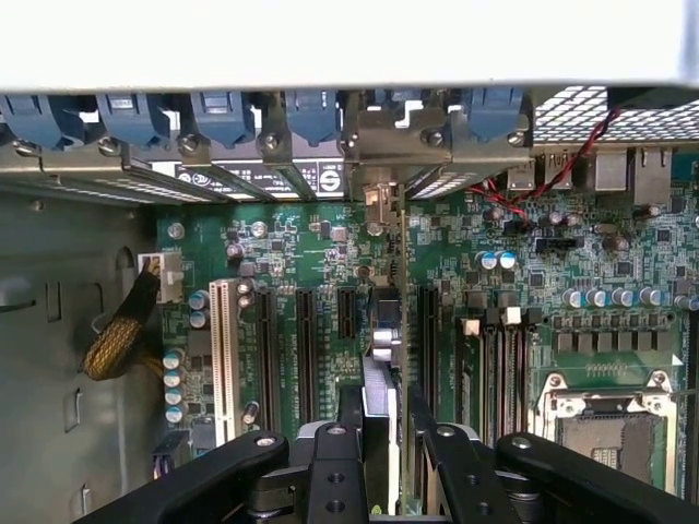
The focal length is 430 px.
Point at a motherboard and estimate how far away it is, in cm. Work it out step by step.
Location: (547, 330)
Opposite edges: (163, 324), (688, 324)
Span in the image = 688 − 163 = 525 px
Real span ≈ 27.3 cm
Depth = focal length × real span ÷ span in the image = 430 × 27.3 ÷ 525 = 22.4 cm
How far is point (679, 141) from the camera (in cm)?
18.0
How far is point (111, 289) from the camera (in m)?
0.189
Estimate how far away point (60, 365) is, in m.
0.154
